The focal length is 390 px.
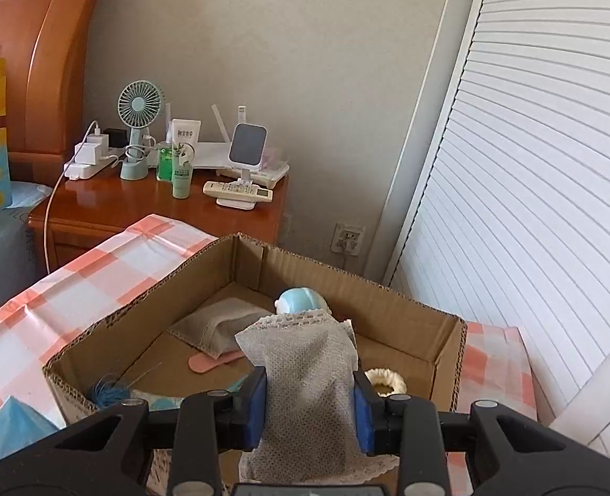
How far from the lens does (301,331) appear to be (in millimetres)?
146

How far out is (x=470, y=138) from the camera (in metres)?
0.73

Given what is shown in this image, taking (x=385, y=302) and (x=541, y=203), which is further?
(x=541, y=203)

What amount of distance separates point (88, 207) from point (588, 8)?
88.8 centimetres

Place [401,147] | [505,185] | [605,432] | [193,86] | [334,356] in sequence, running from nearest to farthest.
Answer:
[334,356] → [605,432] → [505,185] → [193,86] → [401,147]

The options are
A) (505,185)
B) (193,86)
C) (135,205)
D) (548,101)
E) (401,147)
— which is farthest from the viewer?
(401,147)

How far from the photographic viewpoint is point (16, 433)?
0.648ft

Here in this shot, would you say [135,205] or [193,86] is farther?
[193,86]

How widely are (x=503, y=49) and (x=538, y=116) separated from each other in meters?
0.21

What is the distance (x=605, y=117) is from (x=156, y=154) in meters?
0.83

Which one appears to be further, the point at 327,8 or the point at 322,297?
the point at 327,8

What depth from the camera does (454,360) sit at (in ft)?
1.02

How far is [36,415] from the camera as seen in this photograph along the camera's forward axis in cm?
21.0

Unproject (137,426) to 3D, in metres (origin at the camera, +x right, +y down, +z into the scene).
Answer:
(-0.036, 0.037, 0.072)

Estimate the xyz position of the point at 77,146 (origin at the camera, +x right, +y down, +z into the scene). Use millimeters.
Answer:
(-493, -233, 734)

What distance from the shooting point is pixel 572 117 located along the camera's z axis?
0.41 meters

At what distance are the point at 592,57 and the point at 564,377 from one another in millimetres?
409

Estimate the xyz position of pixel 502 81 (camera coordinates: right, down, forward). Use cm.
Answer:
(35.9, -31.6, 61.4)

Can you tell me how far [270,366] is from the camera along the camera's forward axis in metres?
0.13

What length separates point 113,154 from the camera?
32.72 inches

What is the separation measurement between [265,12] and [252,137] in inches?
14.04

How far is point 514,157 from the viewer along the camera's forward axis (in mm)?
562

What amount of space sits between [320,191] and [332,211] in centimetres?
7.0
